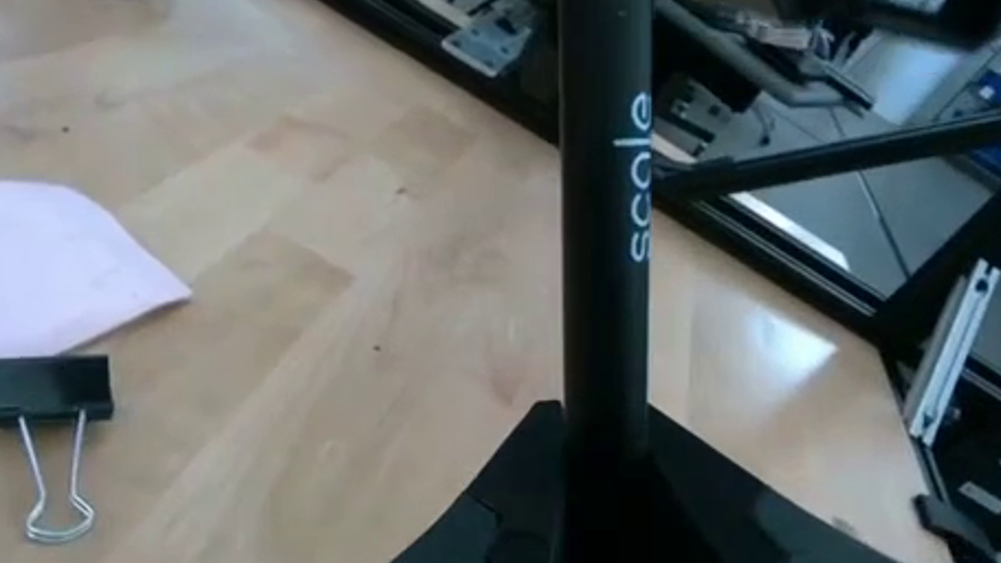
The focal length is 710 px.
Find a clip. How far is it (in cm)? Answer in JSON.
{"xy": [36, 390], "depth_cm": 20.9}
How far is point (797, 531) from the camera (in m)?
0.064
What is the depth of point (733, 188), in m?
0.565
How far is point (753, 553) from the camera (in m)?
0.061
